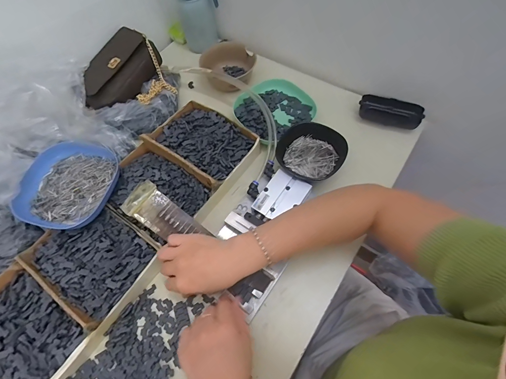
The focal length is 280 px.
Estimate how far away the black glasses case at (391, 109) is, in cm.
54.3
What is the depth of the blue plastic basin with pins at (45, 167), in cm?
45.1
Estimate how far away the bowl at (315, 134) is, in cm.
48.8
